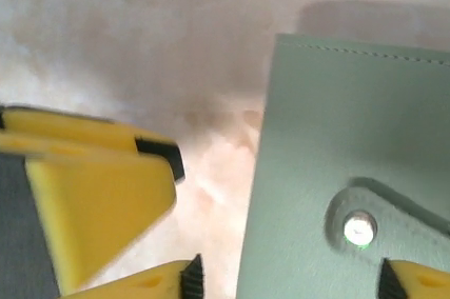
Tell me if the card holder at (375,130) is further right than the fingers.
(a) Yes
(b) No
a
how far ahead along the gripper direction is the card holder at (375,130)
(a) 2.3 cm
(b) 1.4 cm
(c) 0.8 cm
(d) 3.8 cm
d
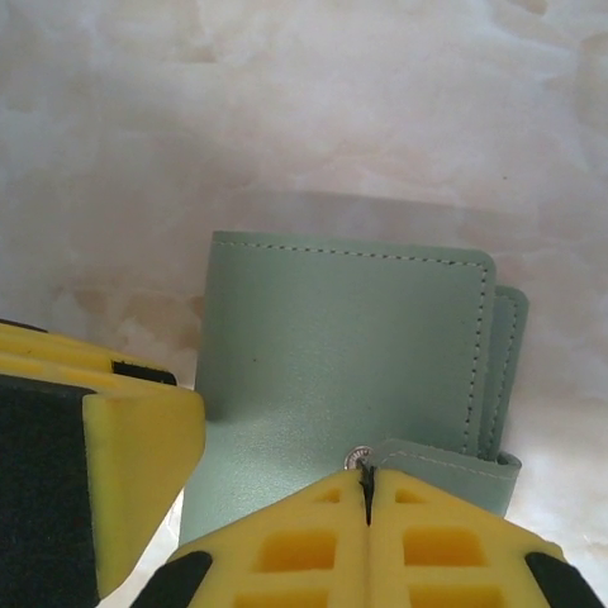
how far ahead along the gripper direction is the card holder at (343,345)
(a) 9.7 cm
(b) 6.8 cm
(c) 4.8 cm
(d) 3.3 cm
d
